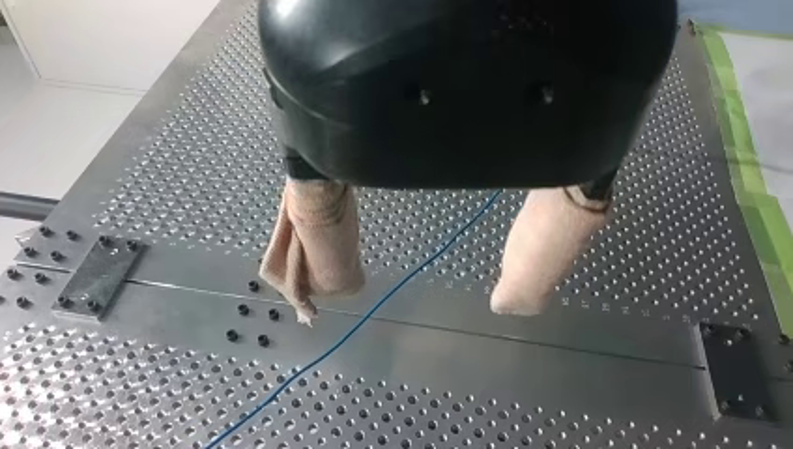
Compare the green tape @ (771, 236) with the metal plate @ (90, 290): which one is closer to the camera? The metal plate.
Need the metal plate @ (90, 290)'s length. Roughly 9.7 cm.
